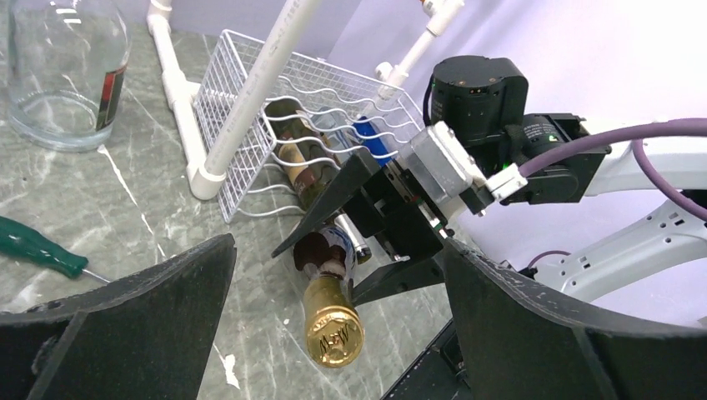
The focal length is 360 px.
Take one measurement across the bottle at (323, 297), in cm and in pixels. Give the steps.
Real size ≈ 2.7 cm
Edge pixels: (303, 300), (350, 294)
Apparent size = √((350 - 303)² + (300 - 294)²) = 47 px
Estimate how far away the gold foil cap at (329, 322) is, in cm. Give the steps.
Real size ≈ 2.6 cm
Edge pixels: (305, 323), (359, 321)
Apparent size = √((359 - 305)² + (323 - 321)²) = 54 px
Depth = focal length × real size / apparent size = 360 × 2.6 / 54 = 17.3 cm
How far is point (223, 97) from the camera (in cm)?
45.8
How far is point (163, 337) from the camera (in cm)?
9.5
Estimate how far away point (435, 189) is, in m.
0.21
